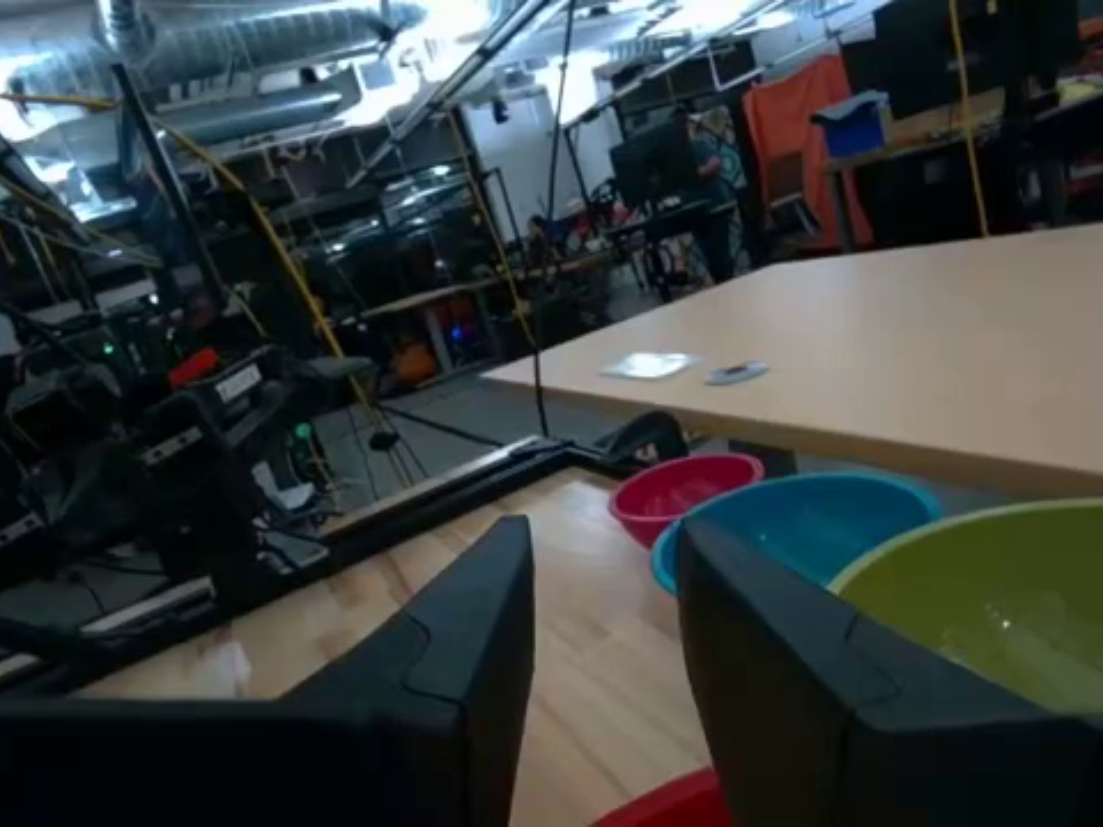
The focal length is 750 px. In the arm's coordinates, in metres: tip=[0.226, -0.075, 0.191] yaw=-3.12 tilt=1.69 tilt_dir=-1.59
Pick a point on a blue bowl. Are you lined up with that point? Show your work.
Blue bowl: pixel (814, 518)
Where the gripper would land if lowered straight down: below the image
Offset right in the image ≈ 0.126 m
Offset up in the image ≈ 0.352 m
Image right, in the arm's axes = (cos(yaw), sin(yaw)) = (cos(-3.12), sin(-3.12)) = (-1.000, -0.022)
Image up, in the arm's axes = (-sin(yaw), cos(yaw)) = (0.022, -1.000)
Move = offset right * image right + offset up * image up = 0.126 * (-1.000, -0.022) + 0.352 * (0.022, -1.000) = (-0.118, -0.355) m
Goal = tip + move = (0.226, -0.075) + (-0.118, -0.355) = (0.108, -0.430) m
Length of the move = sqrt((-0.118)^2 + (-0.355)^2) = 0.374 m
Lined up (within 0.02 m)? 0.374 >= 0.02, so no
